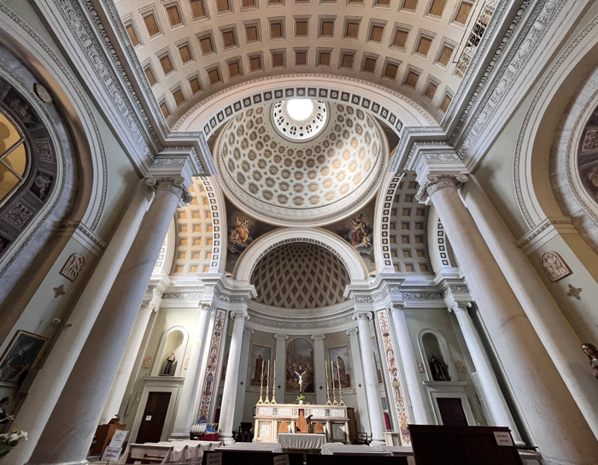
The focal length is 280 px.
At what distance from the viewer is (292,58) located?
32.9ft

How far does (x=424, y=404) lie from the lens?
11.0 metres

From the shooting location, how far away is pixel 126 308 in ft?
17.5

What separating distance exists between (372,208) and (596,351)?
1192 cm

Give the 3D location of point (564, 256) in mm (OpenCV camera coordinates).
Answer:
(4721, 418, 5016)

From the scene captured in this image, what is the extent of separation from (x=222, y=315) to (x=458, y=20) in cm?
1414

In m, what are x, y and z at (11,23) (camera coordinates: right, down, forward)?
(-4.48, -3.26, 4.39)

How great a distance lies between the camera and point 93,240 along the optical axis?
5809mm

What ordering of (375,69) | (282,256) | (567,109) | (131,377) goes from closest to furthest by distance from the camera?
(567,109) → (375,69) → (131,377) → (282,256)

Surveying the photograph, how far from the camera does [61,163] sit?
18.2 ft

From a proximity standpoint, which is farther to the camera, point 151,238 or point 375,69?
point 375,69

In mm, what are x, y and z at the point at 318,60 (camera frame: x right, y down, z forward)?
(690, -6176, 10109)

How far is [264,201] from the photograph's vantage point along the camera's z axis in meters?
17.5

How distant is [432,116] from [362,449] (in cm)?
1139

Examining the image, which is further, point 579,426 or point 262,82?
point 262,82

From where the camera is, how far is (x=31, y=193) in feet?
16.6

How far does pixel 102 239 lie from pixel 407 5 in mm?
10006

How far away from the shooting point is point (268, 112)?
1777cm

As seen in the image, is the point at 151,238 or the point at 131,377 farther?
the point at 131,377

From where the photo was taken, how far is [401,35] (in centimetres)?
855

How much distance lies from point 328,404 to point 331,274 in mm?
7633

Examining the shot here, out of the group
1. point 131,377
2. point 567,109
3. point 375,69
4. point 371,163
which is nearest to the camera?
point 567,109

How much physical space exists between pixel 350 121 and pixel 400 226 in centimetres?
693
